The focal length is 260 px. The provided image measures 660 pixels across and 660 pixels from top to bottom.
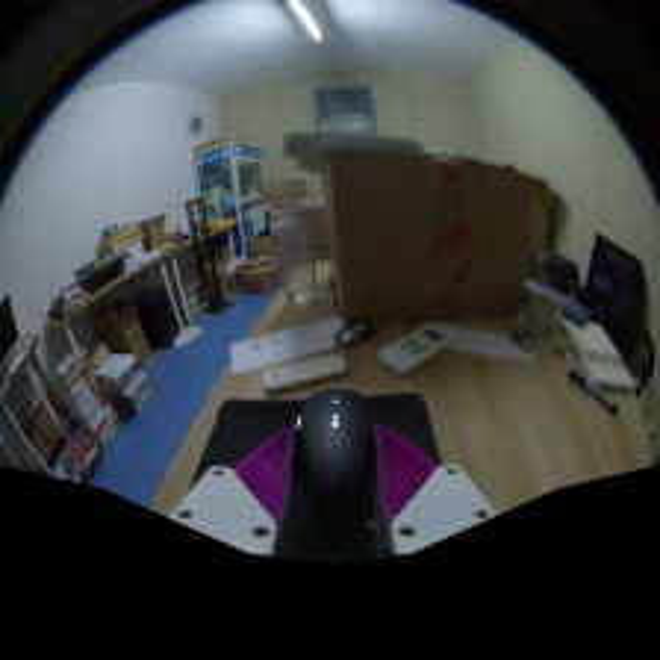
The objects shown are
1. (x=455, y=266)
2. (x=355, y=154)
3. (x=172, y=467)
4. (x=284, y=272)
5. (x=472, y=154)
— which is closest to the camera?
(x=172, y=467)

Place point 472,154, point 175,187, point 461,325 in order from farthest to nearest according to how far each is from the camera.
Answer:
point 472,154 > point 175,187 > point 461,325

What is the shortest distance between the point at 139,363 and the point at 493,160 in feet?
14.69

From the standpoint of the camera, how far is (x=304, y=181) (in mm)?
3220

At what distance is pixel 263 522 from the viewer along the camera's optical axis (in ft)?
0.21

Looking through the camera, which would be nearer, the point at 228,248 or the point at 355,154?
the point at 355,154

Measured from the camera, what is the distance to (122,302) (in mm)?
1656

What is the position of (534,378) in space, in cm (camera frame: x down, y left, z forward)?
(7.6, -31.3, 29.4)

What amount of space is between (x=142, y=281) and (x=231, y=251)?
1.17 m

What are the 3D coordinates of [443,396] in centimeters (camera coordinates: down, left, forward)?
(8.6, -14.5, 30.1)

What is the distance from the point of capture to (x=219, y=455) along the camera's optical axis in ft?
0.80

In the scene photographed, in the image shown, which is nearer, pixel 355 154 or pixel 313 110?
pixel 355 154

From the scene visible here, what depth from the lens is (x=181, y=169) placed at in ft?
7.67

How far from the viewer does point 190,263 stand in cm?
264.6

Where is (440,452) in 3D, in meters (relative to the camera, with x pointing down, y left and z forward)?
(0.130, -0.116, 0.232)

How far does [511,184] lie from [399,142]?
22.1 centimetres

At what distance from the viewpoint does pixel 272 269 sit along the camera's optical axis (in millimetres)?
2575

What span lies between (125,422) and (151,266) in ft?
5.67

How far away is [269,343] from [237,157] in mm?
3213

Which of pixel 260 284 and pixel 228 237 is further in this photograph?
pixel 228 237

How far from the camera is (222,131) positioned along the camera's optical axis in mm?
2880

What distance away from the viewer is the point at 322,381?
13.72 inches

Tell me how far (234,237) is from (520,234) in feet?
10.49
